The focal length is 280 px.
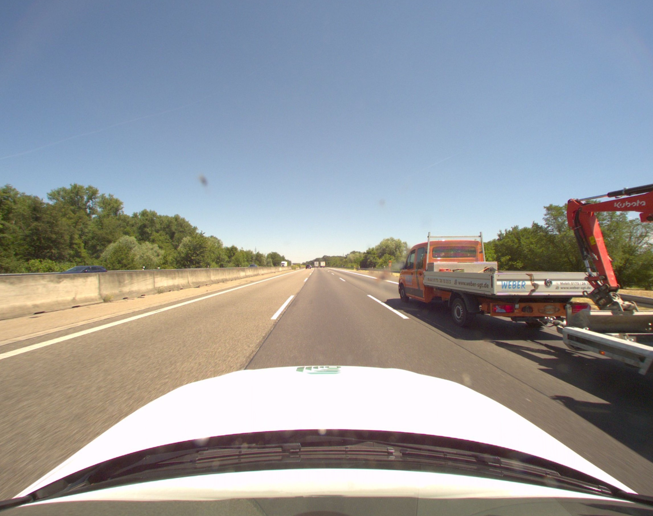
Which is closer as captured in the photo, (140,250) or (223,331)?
(223,331)

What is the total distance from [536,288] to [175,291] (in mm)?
15665

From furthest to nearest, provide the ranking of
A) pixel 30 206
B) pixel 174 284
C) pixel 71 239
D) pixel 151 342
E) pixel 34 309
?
pixel 71 239 → pixel 30 206 → pixel 174 284 → pixel 34 309 → pixel 151 342

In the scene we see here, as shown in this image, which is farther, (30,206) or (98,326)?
(30,206)

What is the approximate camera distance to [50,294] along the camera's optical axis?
8.47 metres

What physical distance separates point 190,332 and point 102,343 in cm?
156

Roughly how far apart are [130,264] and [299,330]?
57512 mm

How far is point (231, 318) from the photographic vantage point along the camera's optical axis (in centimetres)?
754

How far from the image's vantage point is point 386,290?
50.4ft

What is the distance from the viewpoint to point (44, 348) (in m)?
4.86

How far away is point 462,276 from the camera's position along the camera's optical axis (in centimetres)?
659

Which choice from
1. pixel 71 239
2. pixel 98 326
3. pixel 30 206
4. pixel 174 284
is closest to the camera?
pixel 98 326

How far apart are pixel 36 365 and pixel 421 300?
9512 mm

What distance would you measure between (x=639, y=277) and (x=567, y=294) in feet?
3.86

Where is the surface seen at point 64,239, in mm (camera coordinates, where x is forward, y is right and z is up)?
(66888, -66042, 4572)

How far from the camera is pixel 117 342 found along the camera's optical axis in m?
5.24

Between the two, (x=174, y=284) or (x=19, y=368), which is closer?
(x=19, y=368)

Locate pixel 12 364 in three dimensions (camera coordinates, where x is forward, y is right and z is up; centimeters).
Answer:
(400, -480, -161)

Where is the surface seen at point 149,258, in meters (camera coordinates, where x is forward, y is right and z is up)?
(61.31, -40.48, -0.15)

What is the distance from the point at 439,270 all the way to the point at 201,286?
51.0ft

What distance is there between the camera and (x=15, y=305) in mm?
7456

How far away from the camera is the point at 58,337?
559cm

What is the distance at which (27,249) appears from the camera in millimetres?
61017
